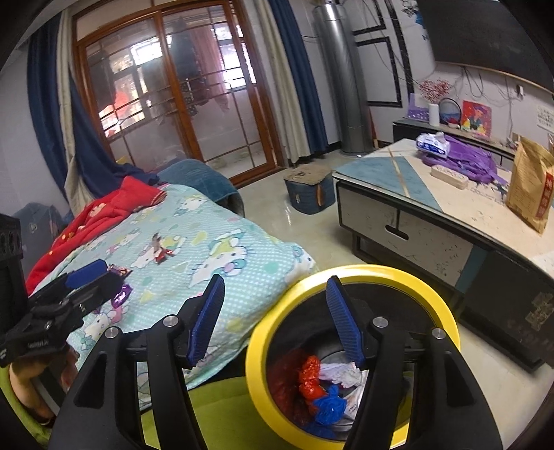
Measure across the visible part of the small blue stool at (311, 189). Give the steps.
True size ≈ 33.9 cm
Endpoints: (305, 165), (318, 212)
Size in the image = sqrt((318 - 305)^2 + (212 - 165)^2) = 49 px
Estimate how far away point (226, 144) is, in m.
2.003
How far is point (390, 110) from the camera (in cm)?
178.9
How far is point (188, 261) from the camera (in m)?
0.330
